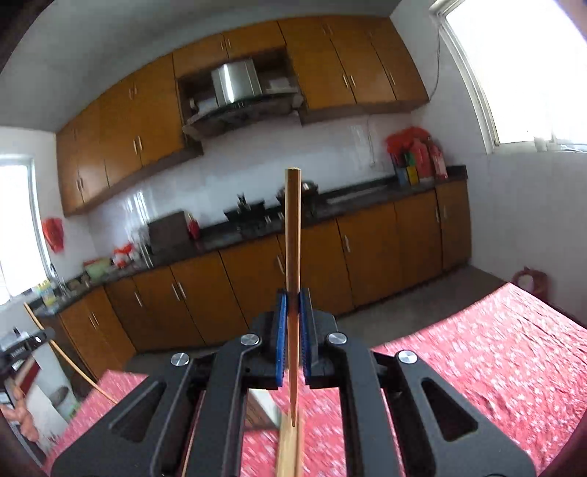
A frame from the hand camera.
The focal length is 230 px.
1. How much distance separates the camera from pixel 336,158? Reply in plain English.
From the lens, pixel 336,158 is about 1.85 meters away.
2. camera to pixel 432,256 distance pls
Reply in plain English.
The distance from the camera to pixel 432,256 is 1.48 meters.
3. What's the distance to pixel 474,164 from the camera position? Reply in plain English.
The z-distance from the camera to pixel 474,164 is 1.23 meters.
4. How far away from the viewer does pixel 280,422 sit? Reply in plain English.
Judging by eye, pixel 280,422 is 0.29 meters from the camera.
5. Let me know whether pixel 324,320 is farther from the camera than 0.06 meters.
Yes.
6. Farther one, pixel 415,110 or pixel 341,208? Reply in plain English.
From the camera's viewpoint, the farther of pixel 415,110 and pixel 341,208 is pixel 415,110.
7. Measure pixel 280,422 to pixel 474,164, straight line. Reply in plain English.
Measured in 3D, the distance from pixel 280,422 to pixel 474,164 is 1.89 meters.
